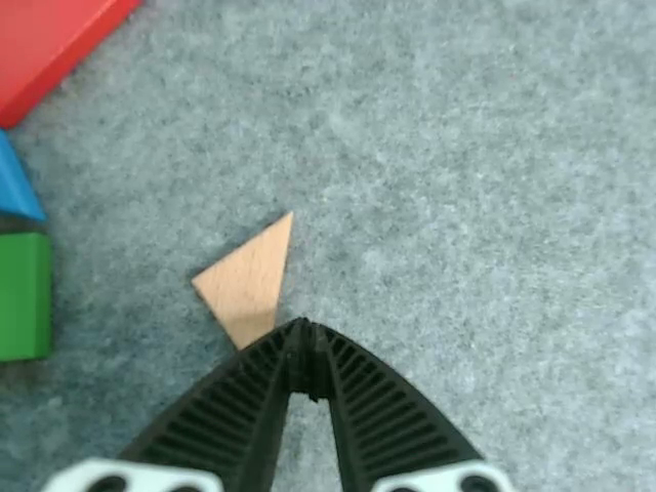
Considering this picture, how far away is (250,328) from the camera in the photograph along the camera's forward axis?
12.7 centimetres

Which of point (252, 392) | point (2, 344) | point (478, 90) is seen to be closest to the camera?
point (252, 392)

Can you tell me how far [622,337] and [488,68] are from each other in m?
0.093

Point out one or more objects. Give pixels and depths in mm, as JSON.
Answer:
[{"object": "bare wooden triangle", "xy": [247, 282], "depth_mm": 129}]

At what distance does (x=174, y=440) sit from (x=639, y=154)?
0.504 feet

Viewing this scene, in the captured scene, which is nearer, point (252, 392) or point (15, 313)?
point (252, 392)

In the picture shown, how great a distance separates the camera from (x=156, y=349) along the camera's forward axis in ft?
0.440

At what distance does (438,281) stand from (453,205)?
0.024 meters

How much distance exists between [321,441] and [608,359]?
8.7 centimetres

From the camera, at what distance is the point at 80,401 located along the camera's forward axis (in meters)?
0.131

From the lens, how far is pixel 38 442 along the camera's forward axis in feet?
0.424

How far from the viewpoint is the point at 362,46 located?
0.491ft

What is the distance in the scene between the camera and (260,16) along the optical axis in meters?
0.151

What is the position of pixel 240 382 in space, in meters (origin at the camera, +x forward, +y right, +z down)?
(0.099, -0.021, 0.029)

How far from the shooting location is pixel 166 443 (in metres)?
0.082

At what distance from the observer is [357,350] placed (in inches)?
4.25

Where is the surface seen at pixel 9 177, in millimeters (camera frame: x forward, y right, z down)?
(129, -92, -19)

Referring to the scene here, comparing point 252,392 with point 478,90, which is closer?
point 252,392
